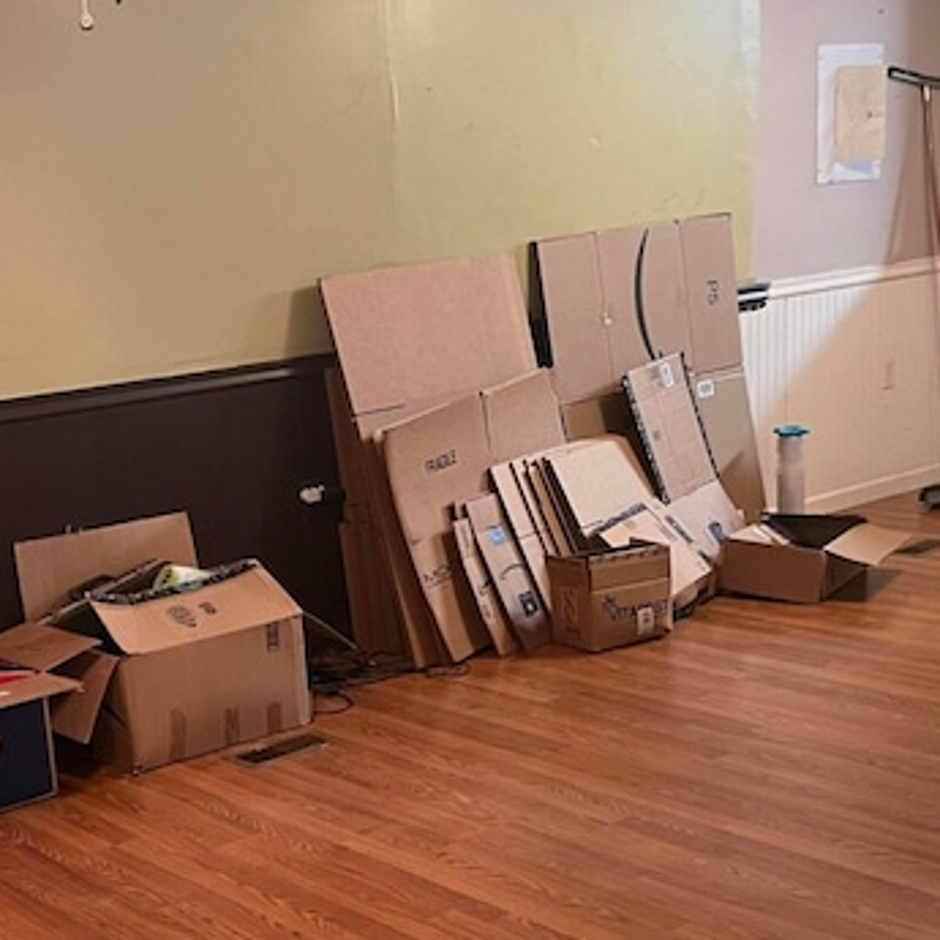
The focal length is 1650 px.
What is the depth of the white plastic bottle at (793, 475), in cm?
614.8
